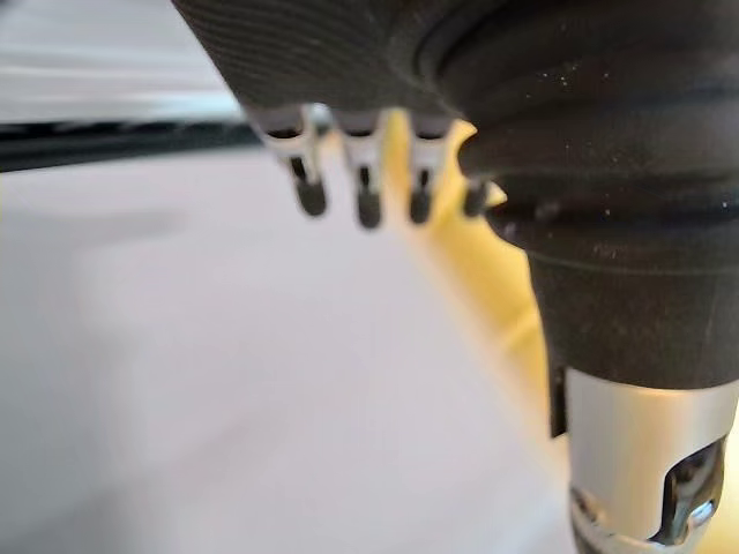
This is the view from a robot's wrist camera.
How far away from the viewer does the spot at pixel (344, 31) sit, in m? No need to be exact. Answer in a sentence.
The spot at pixel (344, 31) appears at a camera distance of 0.06 metres.
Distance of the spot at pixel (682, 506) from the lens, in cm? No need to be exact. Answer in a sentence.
The spot at pixel (682, 506) has a depth from the camera of 6 centimetres.
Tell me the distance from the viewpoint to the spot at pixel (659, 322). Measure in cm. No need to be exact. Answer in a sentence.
The z-distance from the camera to the spot at pixel (659, 322) is 5 centimetres.
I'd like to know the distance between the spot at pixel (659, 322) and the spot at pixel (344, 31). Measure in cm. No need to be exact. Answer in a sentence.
From the spot at pixel (659, 322) to the spot at pixel (344, 31) it is 7 centimetres.
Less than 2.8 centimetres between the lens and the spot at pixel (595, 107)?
No
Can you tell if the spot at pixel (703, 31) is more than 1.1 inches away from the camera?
Yes
